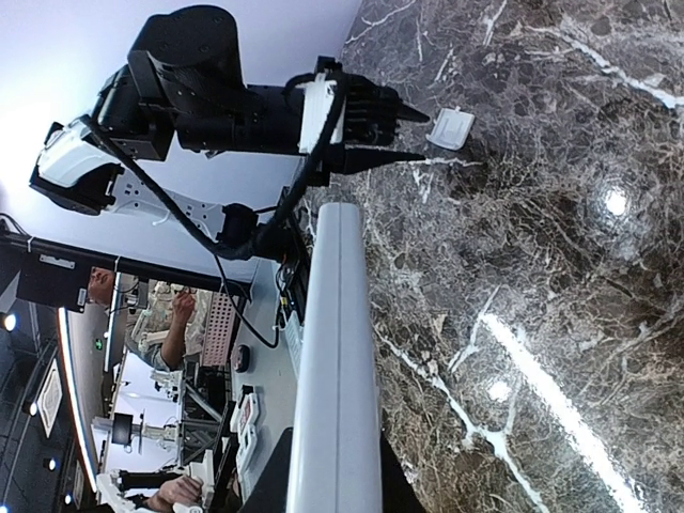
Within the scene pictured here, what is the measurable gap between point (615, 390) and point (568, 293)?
60 millimetres

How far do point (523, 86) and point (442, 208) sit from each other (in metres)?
0.120

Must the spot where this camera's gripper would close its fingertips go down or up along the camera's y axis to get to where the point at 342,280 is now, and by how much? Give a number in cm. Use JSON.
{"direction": "up", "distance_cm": 4.6}

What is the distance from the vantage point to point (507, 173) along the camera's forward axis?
230mm

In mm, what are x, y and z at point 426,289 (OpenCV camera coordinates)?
(78, 26, 291)

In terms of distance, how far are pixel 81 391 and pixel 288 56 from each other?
6438 mm

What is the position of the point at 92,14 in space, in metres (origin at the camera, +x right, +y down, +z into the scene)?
(-0.497, -0.504, 0.531)

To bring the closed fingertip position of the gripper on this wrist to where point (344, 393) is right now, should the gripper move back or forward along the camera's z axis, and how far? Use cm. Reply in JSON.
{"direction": "back", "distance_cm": 2.3}

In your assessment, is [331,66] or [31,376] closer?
[331,66]

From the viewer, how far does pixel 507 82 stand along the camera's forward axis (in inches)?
9.36

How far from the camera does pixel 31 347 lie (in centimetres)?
398.6

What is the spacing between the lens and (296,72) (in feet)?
2.282

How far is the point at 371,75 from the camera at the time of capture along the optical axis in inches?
19.45

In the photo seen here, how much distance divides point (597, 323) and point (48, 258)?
1.205 metres

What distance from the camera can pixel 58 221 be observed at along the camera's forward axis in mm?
725

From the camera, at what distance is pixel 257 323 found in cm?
81.3

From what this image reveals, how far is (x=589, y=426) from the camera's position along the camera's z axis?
138mm

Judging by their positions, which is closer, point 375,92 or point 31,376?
point 375,92

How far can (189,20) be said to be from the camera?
0.598 feet

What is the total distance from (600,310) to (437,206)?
0.558 feet

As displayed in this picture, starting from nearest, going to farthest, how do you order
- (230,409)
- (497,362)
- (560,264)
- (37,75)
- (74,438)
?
(560,264) < (497,362) < (37,75) < (230,409) < (74,438)

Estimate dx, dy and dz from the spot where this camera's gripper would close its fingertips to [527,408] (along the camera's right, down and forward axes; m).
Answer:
(0.111, 0.035, 0.083)

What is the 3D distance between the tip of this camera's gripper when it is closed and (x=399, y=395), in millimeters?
217

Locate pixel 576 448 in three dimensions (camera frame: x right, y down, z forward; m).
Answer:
(0.125, 0.097, 0.140)

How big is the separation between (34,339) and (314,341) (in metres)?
6.085

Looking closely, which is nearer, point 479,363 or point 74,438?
point 479,363

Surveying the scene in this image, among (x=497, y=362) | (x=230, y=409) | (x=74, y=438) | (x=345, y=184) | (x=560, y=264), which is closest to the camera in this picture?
(x=560, y=264)
